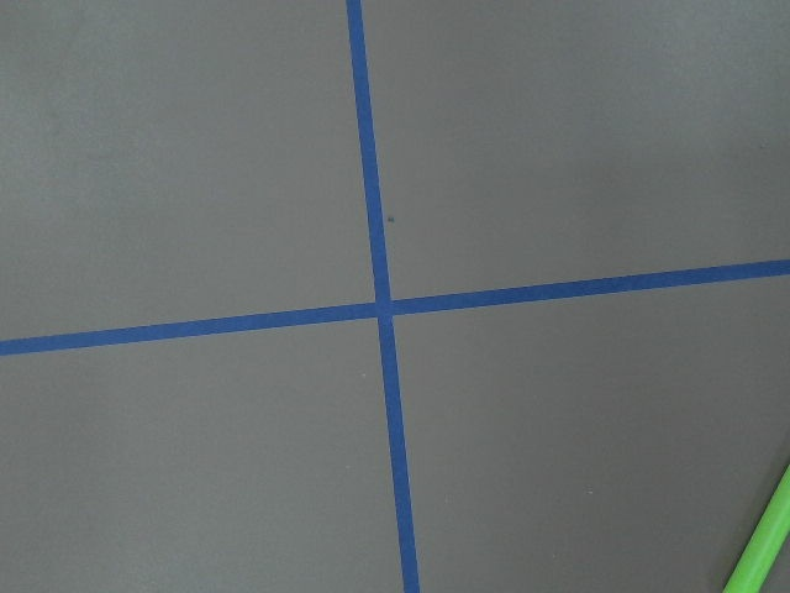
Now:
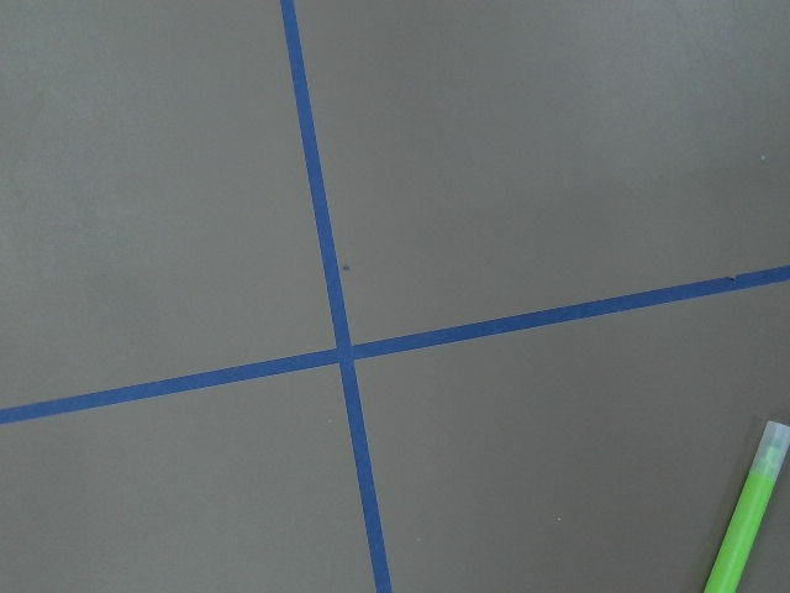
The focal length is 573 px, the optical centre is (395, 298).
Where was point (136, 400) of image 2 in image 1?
[167, 339]
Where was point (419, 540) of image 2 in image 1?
[446, 502]
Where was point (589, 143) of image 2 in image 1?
[658, 106]
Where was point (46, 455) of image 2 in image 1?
[73, 387]
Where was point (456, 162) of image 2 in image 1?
[515, 115]
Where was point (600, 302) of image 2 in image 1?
[654, 275]
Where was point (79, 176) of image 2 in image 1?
[118, 101]
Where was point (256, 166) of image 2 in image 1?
[303, 104]
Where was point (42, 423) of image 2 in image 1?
[70, 355]
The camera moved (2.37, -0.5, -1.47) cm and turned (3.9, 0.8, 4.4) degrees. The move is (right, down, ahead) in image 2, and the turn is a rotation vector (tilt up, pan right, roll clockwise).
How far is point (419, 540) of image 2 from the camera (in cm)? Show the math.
In image 1: (446, 502)
Lens distortion: small
Corrected for the turn = (446, 502) rotated by (-3.9, -0.8, -4.4) degrees = (457, 542)
Parallax in x = 457 - 419 = 38 px
Pixels from centre = 457 - 395 = 62 px
Depth = (focal length * move right - pixels from centre * move ahead) / parallax = (573 * 2.37 - 62 * (-1.47)) / 38 = (1358.01 - (-91.14)) / 38 = 1449.15 / 38 = 38.1 cm
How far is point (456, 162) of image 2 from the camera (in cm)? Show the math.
In image 1: (515, 115)
Lens distortion: small
Corrected for the turn = (515, 115) rotated by (-3.9, -0.8, -4.4) degrees = (492, 149)
Parallax in x = 492 - 456 = 36 px
Pixels from centre = 492 - 395 = 97 px
Depth = (focal length * move right - pixels from centre * move ahead) / parallax = (573 * 2.37 - 97 * (-1.47)) / 36 = (1358.01 - (-142.59)) / 36 = 1500.6 / 36 = 41.7 cm
